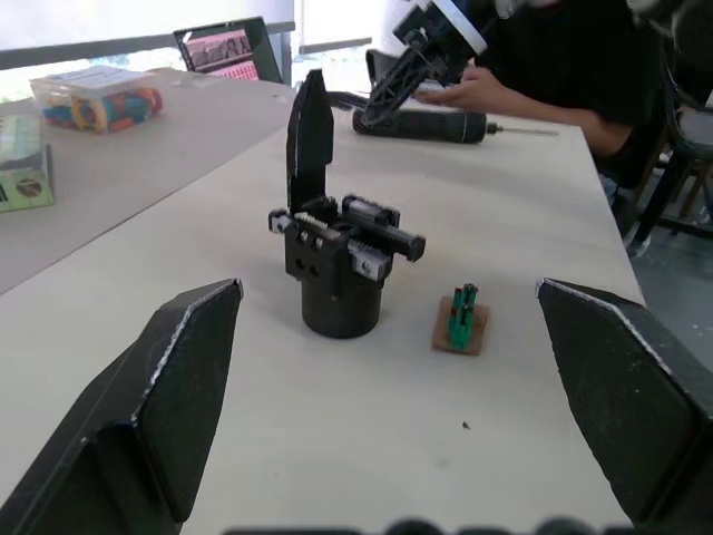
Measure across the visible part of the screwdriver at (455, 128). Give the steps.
True span ≈ 3.9 cm
Edges: (454, 142), (457, 112)
Span in pixels = √((457 − 454)² + (142 − 112)²) = 30 px
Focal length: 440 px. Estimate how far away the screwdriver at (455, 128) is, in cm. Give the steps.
Depth = focal length × true span ÷ span in pixels = 440 × 3.9 ÷ 30 = 57.2 cm
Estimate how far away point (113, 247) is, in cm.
33.2
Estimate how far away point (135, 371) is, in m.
0.065
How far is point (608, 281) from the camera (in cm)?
32.2
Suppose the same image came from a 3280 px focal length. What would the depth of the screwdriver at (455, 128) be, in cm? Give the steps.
Depth = focal length × true span ÷ span in pixels = 3280 × 3.9 ÷ 30 = 426.4 cm
